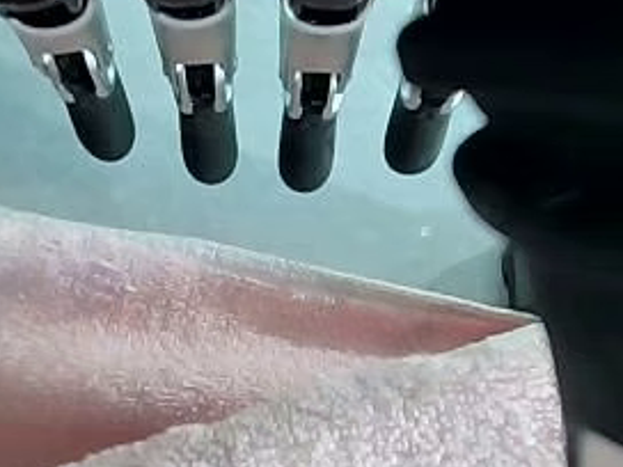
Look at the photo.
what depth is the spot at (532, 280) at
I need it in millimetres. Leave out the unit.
68
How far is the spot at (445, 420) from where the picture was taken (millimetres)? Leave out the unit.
150
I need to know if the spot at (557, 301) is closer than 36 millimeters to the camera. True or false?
False
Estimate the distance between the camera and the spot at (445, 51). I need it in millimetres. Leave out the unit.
63
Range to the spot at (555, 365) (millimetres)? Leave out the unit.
71
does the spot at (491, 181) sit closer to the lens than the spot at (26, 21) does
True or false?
True
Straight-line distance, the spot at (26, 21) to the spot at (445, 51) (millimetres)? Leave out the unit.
89
